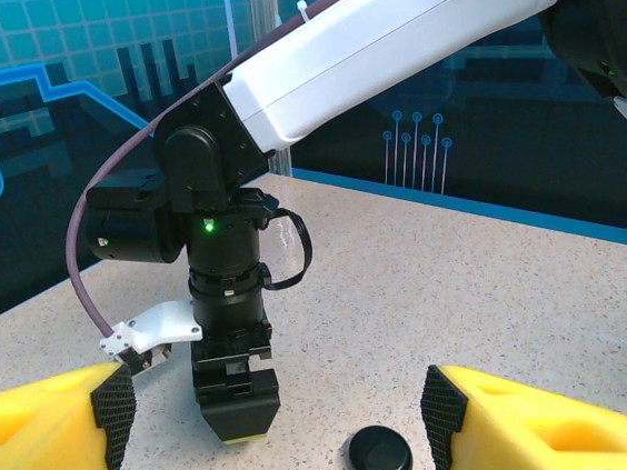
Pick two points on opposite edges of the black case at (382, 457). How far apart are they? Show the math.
Actual span: about 4.7 cm
Endpoints: (349, 457), (411, 457)
Apparent span = 411 - 349 = 62 px
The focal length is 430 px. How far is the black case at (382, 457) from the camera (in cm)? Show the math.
Depth = focal length * actual span / apparent span = 430 * 4.7 / 62 = 32.6 cm
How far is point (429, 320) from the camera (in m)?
0.480
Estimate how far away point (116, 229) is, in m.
0.317
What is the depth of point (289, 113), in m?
0.253
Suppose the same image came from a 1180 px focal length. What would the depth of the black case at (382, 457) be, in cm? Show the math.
Depth = focal length * actual span / apparent span = 1180 * 4.7 / 62 = 89.5 cm
